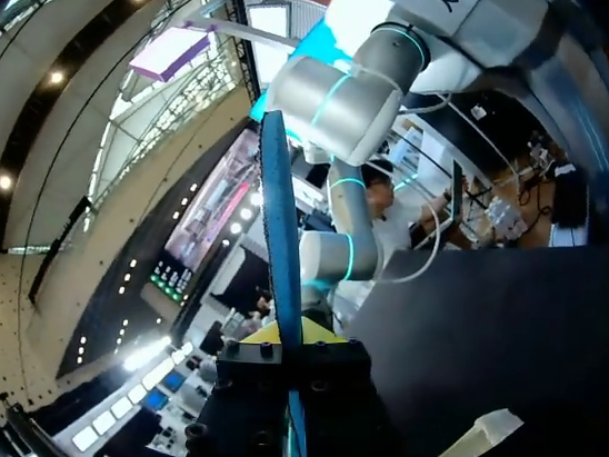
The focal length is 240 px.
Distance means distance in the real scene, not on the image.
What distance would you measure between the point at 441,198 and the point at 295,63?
1173 mm

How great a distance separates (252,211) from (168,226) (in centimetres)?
258.9

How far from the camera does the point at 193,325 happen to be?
6119mm

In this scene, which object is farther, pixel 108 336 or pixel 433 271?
pixel 108 336

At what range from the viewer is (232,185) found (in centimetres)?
671.3

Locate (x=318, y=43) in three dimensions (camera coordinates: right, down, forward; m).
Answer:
(0.097, -1.142, 1.127)

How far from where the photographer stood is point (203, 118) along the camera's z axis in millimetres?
5272

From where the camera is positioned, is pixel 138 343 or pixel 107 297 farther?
pixel 138 343

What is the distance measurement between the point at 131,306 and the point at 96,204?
3234mm

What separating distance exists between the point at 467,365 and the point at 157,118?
6085mm

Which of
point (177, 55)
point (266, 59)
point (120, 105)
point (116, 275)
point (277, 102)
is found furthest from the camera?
point (116, 275)

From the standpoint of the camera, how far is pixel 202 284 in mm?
6477

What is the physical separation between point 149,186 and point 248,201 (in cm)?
296.1

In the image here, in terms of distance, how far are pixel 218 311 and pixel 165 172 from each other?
4.22 m

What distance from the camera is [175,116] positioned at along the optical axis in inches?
179.71

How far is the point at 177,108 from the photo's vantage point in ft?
14.70

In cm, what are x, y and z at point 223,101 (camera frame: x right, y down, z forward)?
(-211.1, -336.4, 532.8)

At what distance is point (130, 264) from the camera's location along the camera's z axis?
5.12m

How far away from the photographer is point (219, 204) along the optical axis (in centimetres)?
666.1

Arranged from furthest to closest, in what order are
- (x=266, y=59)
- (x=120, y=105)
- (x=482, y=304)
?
(x=120, y=105) → (x=266, y=59) → (x=482, y=304)

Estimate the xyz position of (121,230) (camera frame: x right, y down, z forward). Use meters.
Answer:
(-4.511, 0.059, 4.538)

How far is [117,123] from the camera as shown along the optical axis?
3.56 meters

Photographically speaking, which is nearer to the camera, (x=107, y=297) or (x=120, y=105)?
(x=120, y=105)
